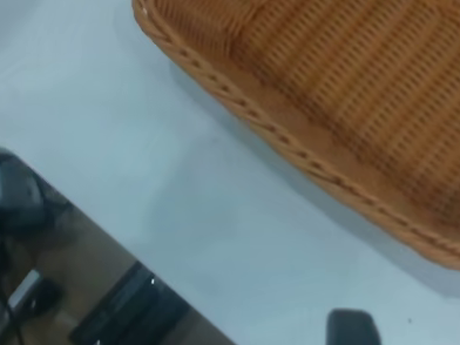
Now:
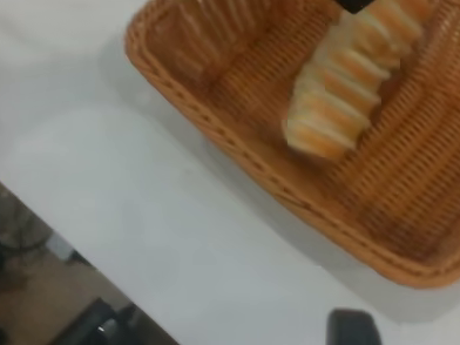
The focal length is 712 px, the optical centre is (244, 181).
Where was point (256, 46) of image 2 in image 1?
out of view
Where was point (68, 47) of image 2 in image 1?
[80, 12]
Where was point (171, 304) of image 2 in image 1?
[203, 284]
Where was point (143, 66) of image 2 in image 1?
[153, 34]
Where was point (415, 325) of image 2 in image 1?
out of view
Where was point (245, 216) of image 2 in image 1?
[276, 186]
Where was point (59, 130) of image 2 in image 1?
[76, 104]
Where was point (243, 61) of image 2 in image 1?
[265, 16]
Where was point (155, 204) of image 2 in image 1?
[180, 178]
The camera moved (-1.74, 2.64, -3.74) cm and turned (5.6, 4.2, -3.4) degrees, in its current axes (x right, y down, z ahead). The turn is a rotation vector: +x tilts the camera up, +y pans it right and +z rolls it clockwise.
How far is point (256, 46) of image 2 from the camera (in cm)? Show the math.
Same point in image 1: out of view, so can't triangulate
Depth ≈ 58.1 cm
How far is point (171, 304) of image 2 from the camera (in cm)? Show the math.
Same point in image 1: (203, 284)
Lens distortion: small
Corrected for the turn = (203, 284) rotated by (-5.6, -4.2, 3.4) degrees = (141, 353)
Parallax in y = 353 − 304 = 49 px
Pixels from centre = 353 − 181 = 172 px
Depth = (focal length × move down − pixels from centre × move ahead) / parallax = (712 × 2.64 − 172 × (-3.74)) / 49 = (1879.68 − (-643.28)) / 49 = 2522.96 / 49 = 51.5 cm
